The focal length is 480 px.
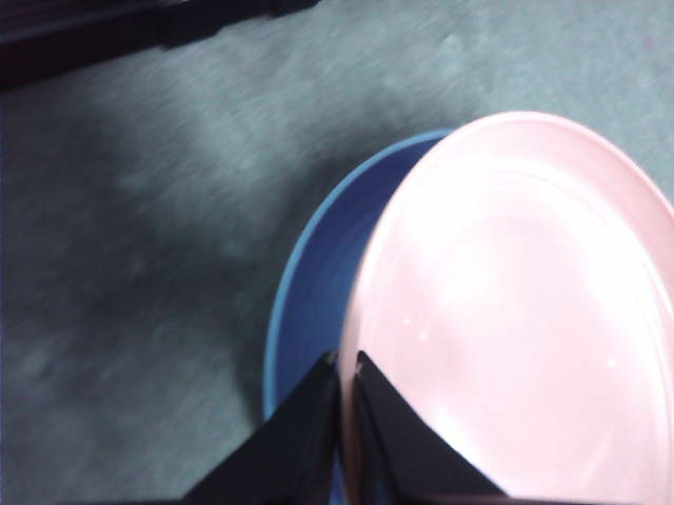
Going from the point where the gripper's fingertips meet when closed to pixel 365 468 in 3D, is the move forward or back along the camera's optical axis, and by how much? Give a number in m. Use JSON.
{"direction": "back", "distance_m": 0.025}

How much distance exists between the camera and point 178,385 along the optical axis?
16.8cm

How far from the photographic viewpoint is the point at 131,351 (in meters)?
0.17

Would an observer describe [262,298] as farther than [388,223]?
Yes

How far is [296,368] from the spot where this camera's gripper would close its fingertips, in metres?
0.05

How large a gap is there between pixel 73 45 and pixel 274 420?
15.5 cm

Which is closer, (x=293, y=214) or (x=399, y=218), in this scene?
(x=399, y=218)

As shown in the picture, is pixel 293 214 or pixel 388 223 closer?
pixel 388 223

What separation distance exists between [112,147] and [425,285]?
126 mm

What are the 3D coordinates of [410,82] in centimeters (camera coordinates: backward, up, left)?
(-23.5, 8.4, -3.2)

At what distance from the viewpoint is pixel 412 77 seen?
0.776ft

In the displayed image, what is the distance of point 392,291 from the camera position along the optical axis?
0.423 feet

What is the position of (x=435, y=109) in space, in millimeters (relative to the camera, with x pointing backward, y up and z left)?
(-237, 71, -45)

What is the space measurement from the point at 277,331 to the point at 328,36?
0.14 meters

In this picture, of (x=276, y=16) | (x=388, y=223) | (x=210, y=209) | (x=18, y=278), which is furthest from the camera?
(x=276, y=16)

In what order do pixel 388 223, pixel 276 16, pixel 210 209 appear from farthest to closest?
1. pixel 276 16
2. pixel 210 209
3. pixel 388 223

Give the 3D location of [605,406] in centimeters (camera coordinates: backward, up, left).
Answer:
(-17.9, -5.7, -9.6)

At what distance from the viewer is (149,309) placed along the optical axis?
17.0cm

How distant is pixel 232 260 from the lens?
184 mm

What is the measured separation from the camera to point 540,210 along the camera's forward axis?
18.0 cm

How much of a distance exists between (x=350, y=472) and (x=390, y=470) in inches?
0.97

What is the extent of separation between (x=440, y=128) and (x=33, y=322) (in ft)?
0.62

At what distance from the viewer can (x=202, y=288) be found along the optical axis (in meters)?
0.18

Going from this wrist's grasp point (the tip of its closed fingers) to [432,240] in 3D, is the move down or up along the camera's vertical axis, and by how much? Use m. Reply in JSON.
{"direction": "up", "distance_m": 0.033}

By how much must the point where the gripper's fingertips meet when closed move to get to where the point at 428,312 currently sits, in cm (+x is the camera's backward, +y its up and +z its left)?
(-1.4, 1.2, -2.3)

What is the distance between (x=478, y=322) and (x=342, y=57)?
0.470ft

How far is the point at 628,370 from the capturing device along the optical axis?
7.65 inches
